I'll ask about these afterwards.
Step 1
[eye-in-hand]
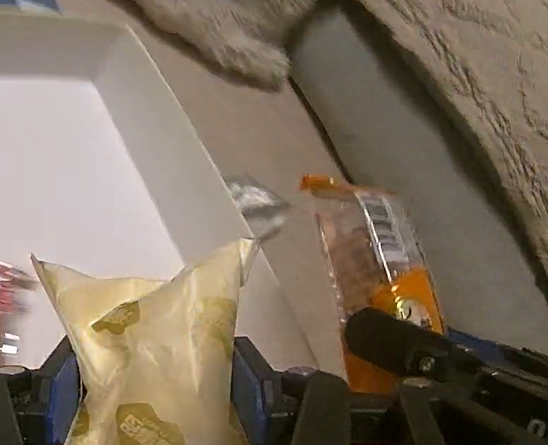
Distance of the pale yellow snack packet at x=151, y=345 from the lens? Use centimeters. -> 13.4 centimetres, roughly.
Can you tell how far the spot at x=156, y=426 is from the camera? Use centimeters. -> Estimated at 12.8 centimetres.
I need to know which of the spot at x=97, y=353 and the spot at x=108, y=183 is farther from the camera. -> The more distant is the spot at x=108, y=183.
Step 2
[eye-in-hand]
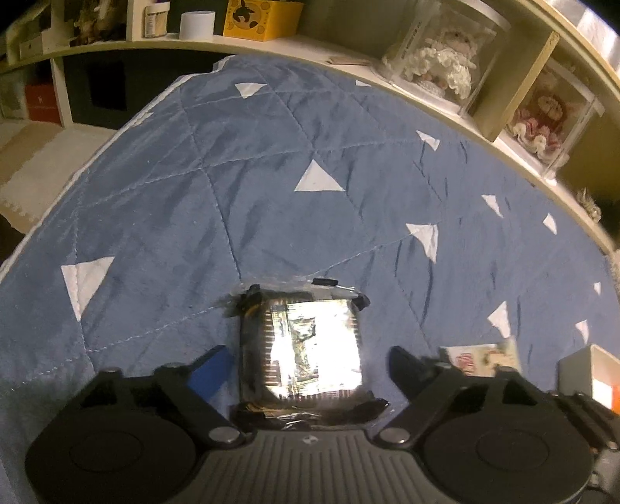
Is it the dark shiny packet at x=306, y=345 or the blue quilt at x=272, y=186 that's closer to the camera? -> The dark shiny packet is closer.
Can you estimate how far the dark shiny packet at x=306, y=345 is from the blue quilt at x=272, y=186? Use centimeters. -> They're about 12.7 centimetres apart.
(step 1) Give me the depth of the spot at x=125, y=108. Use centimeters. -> Looks like 32.8 centimetres.
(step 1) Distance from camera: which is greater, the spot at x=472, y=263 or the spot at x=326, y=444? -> I think the spot at x=472, y=263.
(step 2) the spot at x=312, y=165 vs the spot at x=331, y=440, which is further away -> The spot at x=312, y=165, by depth.
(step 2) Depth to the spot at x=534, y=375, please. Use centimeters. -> That's 21.0 centimetres.
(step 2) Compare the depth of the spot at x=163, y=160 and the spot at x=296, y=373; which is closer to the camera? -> The spot at x=296, y=373 is the nearer one.
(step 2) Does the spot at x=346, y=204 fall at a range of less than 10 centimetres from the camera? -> no
